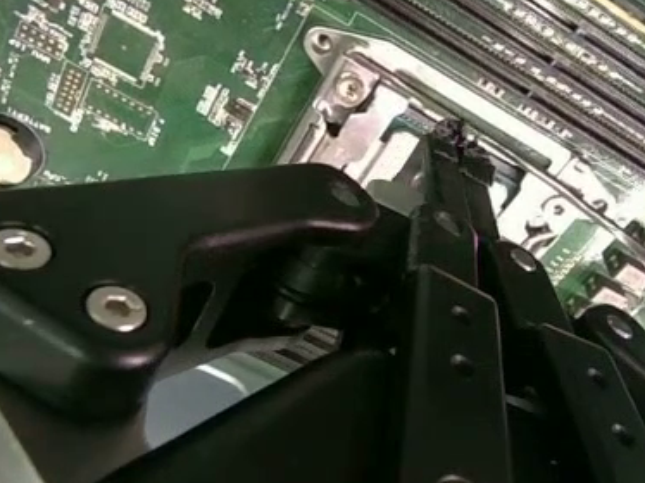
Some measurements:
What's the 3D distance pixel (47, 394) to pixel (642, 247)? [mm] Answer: about 177 millimeters
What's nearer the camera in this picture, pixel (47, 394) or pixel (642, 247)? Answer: pixel (47, 394)
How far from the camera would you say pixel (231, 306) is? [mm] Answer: about 105 millimeters
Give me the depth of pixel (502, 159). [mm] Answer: about 187 millimeters
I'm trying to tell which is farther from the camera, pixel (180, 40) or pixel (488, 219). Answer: pixel (180, 40)
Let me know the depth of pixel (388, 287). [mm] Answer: about 111 millimeters
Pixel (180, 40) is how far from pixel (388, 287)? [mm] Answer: about 109 millimeters
